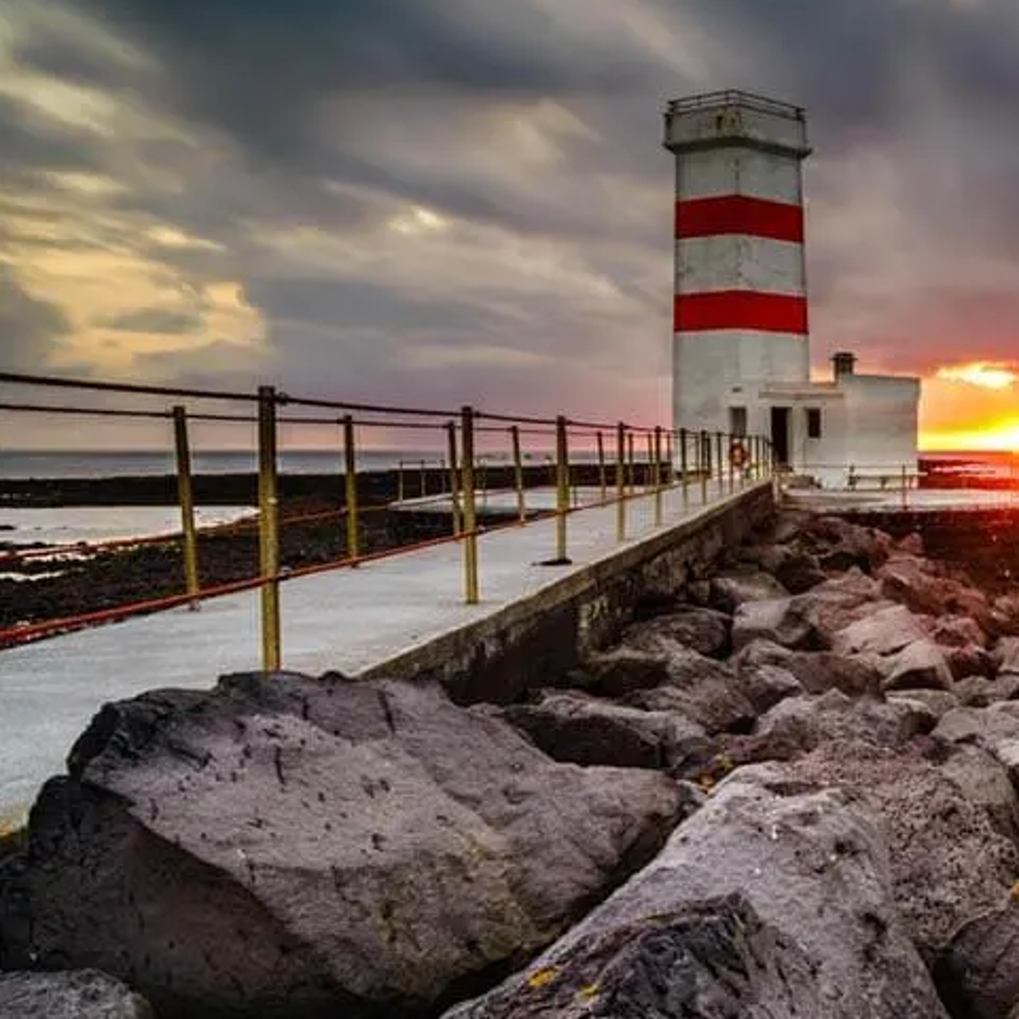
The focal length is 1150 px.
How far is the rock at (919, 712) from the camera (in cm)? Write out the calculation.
Opposite edges: (886, 702), (953, 702)
Real size ≈ 33.6 cm
Size in pixels = 953 - 886 = 67 px
Distance from the camera = focal length * real size / size in pixels = 1150 * 33.6 / 67 = 576.7 cm
